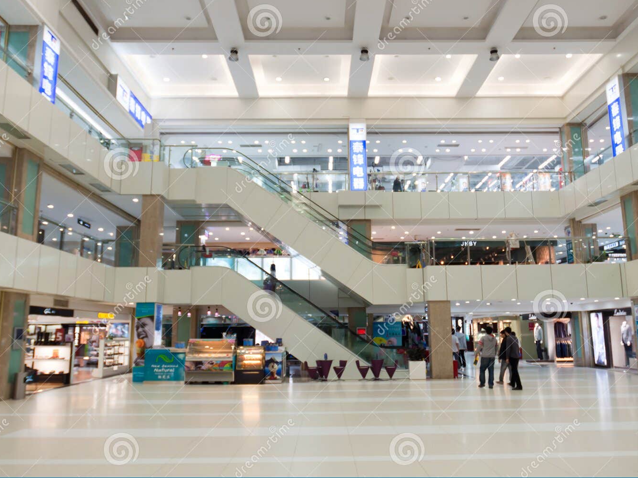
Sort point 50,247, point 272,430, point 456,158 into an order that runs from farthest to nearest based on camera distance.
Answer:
point 456,158 → point 50,247 → point 272,430

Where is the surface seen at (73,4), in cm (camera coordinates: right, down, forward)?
(-784, -752, 1600)

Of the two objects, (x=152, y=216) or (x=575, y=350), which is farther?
(x=575, y=350)

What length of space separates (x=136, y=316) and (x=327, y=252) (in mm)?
6565

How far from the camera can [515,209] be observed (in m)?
20.5

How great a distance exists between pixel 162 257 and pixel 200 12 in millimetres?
8599

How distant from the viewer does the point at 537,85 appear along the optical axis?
21.9 metres

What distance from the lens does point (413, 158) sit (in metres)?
27.4

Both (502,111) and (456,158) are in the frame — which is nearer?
(502,111)

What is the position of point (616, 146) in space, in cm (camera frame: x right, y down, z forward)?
(1060, -329, 1706)

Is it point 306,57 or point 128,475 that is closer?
point 128,475

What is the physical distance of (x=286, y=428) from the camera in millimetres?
7434

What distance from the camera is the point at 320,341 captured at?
617 inches

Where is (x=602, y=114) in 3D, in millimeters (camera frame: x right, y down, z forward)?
(12200, -5343, 20626)

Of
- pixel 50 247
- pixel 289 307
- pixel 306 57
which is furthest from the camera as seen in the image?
pixel 306 57

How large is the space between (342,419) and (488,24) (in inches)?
599

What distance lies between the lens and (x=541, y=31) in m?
17.8

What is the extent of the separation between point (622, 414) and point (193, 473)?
7.21 meters

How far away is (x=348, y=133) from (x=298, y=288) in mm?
7507

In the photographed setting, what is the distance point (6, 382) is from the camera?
11.9 meters

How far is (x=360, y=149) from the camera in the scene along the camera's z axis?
851 inches

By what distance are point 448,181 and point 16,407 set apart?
16.8m

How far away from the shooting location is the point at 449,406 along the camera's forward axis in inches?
367
